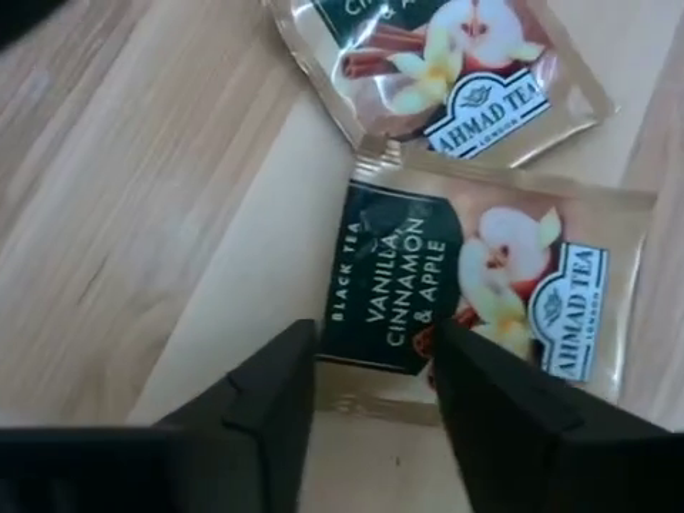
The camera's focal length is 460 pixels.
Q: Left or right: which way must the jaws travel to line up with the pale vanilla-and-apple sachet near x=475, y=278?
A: Right.
